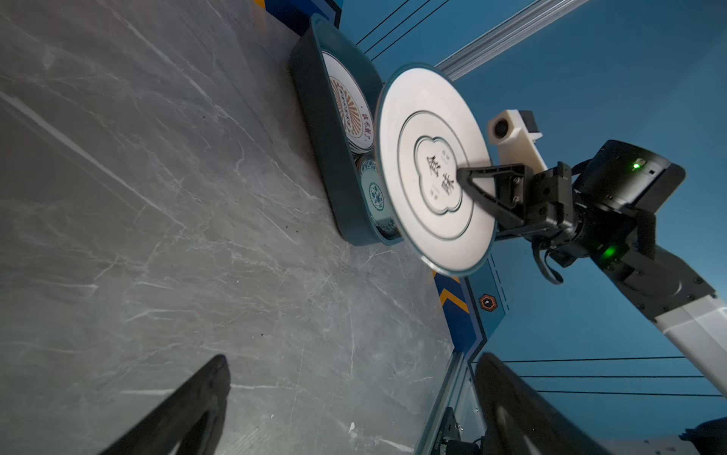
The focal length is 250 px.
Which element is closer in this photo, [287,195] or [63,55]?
[63,55]

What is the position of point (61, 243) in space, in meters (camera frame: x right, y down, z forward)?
(-0.185, 0.012, 0.161)

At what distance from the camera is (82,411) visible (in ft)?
0.491

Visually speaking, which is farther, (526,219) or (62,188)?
(526,219)

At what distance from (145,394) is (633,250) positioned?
44.3 cm

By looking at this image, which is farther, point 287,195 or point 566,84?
point 566,84

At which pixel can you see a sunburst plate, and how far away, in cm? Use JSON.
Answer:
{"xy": [348, 106], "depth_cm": 48.6}

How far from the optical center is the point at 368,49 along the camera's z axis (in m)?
0.583

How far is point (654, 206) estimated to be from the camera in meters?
0.255

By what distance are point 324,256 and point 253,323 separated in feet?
0.440

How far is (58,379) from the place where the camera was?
146mm

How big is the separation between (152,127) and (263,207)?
0.120 meters

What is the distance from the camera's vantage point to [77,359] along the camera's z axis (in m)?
0.154

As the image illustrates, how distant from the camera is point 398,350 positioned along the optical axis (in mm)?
459

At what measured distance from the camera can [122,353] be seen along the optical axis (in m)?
0.170

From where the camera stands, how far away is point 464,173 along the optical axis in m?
0.260

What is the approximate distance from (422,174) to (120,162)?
24.5 cm

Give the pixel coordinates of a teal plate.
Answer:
(374, 192)

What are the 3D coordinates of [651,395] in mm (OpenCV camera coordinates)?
(641, 346, 548)
